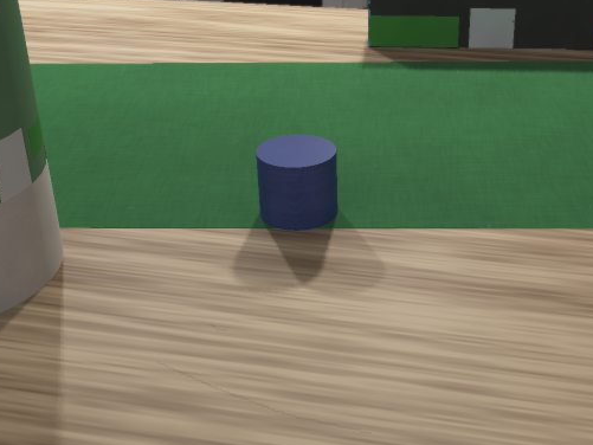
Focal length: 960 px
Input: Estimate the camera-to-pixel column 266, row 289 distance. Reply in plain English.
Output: The depth is 35.0 centimetres.
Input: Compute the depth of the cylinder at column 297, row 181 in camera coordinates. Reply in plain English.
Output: Roughly 37.8 centimetres.
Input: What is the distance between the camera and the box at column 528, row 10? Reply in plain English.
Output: 56.5 centimetres from the camera.
